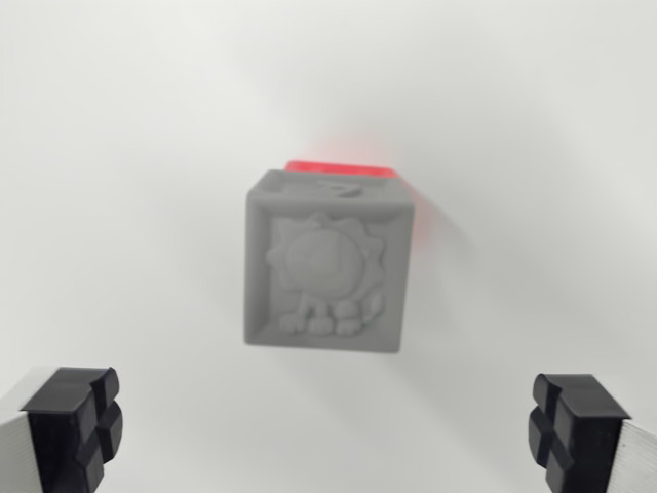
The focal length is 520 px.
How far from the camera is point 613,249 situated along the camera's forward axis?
0.28 metres

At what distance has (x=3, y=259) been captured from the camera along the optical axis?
28.1 centimetres

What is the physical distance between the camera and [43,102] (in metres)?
0.26

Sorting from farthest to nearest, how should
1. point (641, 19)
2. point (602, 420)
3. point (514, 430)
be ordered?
1. point (514, 430)
2. point (641, 19)
3. point (602, 420)

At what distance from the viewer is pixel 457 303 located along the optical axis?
0.945ft

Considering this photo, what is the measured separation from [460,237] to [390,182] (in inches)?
2.57

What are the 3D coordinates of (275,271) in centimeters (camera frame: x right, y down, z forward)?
(-2.0, 0.8, 17.3)

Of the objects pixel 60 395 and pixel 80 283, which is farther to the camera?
pixel 80 283

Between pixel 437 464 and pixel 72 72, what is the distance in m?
0.29

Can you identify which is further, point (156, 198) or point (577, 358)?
point (577, 358)

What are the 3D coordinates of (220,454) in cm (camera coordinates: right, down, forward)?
(-7.0, 12.4, 31.4)

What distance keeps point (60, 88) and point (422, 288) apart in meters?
0.21

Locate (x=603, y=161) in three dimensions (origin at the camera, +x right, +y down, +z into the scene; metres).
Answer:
(0.136, -0.044, 0.267)

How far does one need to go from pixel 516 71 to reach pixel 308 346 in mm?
173

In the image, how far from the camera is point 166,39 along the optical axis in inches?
9.88

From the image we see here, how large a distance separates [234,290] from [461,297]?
0.410ft

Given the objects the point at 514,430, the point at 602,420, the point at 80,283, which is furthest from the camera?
the point at 514,430

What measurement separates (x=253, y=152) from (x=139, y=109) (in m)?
0.06

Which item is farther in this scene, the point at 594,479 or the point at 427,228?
the point at 427,228

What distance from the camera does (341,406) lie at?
30.5 cm

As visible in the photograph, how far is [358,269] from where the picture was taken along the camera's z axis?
172 mm

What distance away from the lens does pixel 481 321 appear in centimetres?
29.1

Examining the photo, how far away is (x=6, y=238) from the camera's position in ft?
0.91
